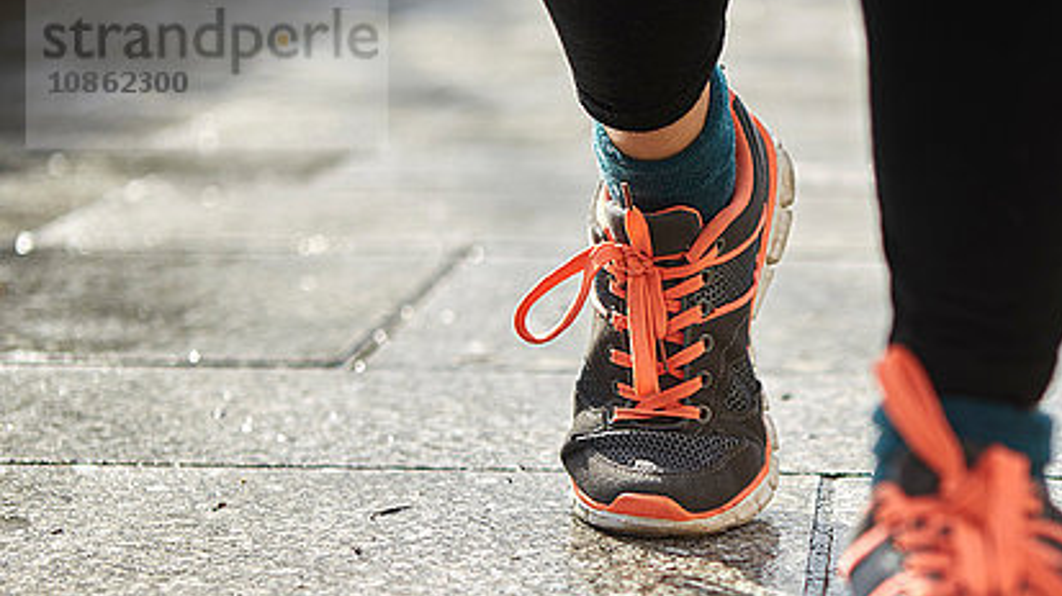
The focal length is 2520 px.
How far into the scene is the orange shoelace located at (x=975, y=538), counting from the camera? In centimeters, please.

Depth: 85.8 centimeters.

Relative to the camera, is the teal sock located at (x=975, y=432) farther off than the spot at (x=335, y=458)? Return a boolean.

False

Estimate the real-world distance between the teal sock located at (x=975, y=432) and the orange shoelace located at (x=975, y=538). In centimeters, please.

They're about 3.7 centimeters apart.

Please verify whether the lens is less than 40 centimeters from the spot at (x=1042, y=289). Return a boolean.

False

